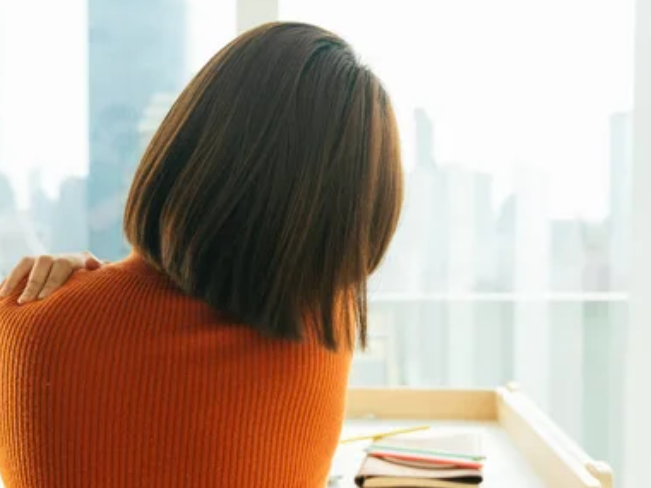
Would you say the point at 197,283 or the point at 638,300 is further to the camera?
the point at 638,300

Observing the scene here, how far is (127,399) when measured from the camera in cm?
77

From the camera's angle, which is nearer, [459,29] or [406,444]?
[406,444]

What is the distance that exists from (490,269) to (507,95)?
1.13ft

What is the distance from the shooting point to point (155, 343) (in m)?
0.78

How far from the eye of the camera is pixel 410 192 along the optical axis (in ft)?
6.20

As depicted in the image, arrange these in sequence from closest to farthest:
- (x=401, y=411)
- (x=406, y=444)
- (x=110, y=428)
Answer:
1. (x=110, y=428)
2. (x=406, y=444)
3. (x=401, y=411)

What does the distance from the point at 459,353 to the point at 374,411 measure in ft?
0.95

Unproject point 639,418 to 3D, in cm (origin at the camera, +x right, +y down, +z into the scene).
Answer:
(61, 34, 188)

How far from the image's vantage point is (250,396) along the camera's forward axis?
796mm

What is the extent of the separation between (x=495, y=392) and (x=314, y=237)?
93 cm

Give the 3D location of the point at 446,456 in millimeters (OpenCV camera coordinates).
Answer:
(162, 285, 1283)

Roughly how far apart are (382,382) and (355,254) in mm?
1099

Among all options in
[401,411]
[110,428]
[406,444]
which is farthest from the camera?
[401,411]

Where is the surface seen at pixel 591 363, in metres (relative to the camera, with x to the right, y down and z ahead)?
(0.53, 0.24, 1.92)

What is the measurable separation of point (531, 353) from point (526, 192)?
1.05ft

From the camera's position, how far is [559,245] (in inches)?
74.6

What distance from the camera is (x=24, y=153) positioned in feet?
6.33

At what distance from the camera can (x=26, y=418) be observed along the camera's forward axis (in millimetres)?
791

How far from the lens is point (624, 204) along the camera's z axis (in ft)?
6.22

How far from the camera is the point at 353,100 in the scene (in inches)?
34.5

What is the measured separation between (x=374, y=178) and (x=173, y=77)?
1145mm

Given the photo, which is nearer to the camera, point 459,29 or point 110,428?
point 110,428
